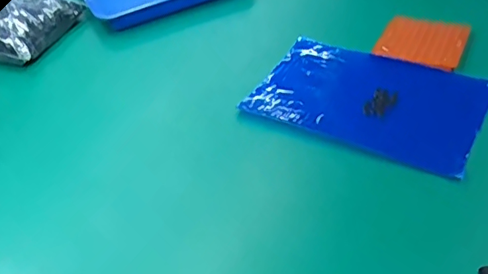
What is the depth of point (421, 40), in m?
0.52
